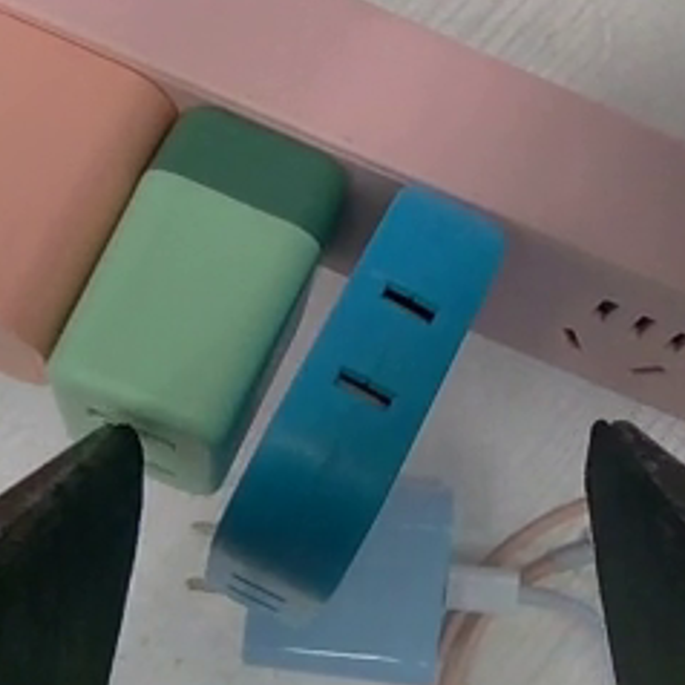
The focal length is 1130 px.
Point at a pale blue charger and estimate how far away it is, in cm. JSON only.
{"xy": [355, 628], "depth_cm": 23.6}
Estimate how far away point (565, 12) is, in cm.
26.9
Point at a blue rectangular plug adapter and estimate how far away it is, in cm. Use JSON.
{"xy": [355, 389], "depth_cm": 13.6}
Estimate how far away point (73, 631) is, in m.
0.116
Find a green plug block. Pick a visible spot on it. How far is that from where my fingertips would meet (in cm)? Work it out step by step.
Where the fingertips would meet: pixel (368, 439), depth ≈ 14.8 cm
Green plug block: pixel (197, 303), depth ≈ 14.6 cm
Forward = object depth - fingertip depth = 14.6 - 14.8 = -0.2 cm
Right of the fingertips ≈ -2.2 cm
Down from the fingertips ≈ -1.8 cm
Distance = sqrt(forward^2 + right^2 + down^2) = sqrt((-0.2)^2 + (-2.2)^2 + (-1.8)^2) = 2.8 cm
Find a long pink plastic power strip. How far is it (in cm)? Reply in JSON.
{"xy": [441, 133], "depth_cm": 16.0}
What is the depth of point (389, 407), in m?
0.135
